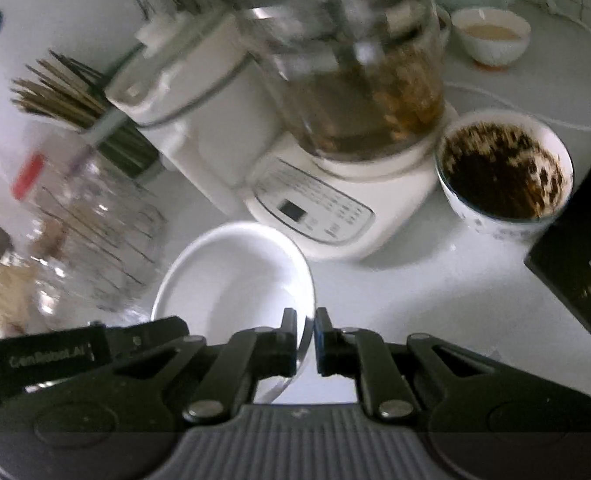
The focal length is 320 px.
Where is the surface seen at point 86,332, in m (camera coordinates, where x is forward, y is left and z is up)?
(0.108, 0.084, -0.037)

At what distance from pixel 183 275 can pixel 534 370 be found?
26.7cm

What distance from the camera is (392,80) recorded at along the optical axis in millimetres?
198

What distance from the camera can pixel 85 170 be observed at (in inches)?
12.87

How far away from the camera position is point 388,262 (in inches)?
10.99

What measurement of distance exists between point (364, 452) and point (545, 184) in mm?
288

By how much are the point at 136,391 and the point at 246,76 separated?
0.319 meters

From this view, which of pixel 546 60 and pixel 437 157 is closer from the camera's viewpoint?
pixel 437 157

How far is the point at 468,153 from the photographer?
26.2cm

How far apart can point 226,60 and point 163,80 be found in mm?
67

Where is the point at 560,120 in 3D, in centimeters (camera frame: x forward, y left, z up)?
(26.8, -31.3, 14.0)

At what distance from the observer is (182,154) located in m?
0.273

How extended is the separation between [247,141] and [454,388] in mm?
331

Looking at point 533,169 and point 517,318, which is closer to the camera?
point 517,318

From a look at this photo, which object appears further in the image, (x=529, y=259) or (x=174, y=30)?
(x=174, y=30)

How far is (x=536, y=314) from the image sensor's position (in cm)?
20.4

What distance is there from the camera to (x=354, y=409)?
0.056 metres

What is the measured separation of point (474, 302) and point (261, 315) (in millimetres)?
170

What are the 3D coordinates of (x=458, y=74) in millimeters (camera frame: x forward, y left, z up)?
(359, -221, 225)

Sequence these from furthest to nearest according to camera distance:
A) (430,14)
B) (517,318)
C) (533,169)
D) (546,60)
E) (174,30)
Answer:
(546,60), (174,30), (533,169), (517,318), (430,14)

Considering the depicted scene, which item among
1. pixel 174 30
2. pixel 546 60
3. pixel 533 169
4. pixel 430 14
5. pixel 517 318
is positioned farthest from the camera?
pixel 546 60

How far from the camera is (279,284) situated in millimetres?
186

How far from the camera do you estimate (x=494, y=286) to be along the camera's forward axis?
231 mm
